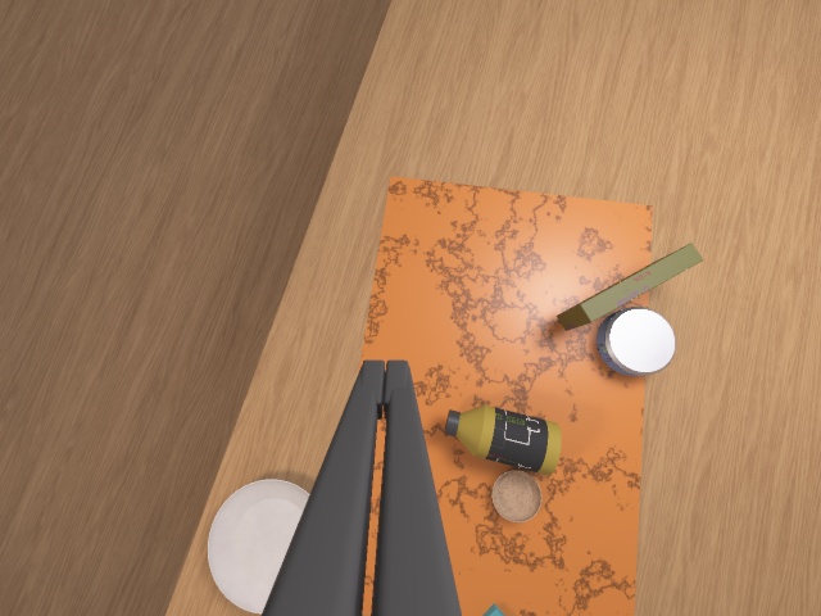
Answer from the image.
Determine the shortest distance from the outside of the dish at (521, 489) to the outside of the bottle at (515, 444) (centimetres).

0.9

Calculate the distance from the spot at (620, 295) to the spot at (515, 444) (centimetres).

20.4

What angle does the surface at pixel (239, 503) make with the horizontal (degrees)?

27

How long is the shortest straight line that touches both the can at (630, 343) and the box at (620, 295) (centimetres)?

0.9

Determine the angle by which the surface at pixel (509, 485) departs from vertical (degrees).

90

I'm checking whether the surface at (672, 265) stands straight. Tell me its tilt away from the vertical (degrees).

89

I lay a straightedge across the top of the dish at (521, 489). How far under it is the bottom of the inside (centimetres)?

1.2

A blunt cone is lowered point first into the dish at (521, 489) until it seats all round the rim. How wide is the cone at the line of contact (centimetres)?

5.7

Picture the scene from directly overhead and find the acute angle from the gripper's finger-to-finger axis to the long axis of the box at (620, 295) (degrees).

29

